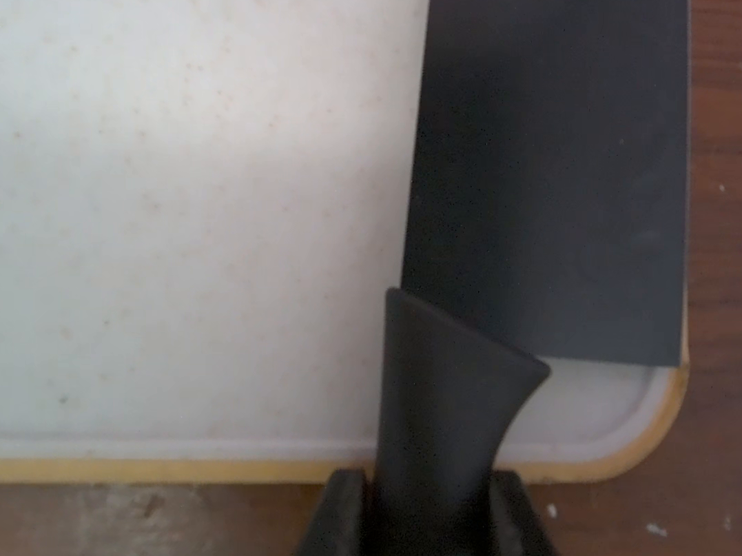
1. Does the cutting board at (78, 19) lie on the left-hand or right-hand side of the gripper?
left
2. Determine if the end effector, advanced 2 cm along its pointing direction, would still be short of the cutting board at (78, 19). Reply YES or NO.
YES
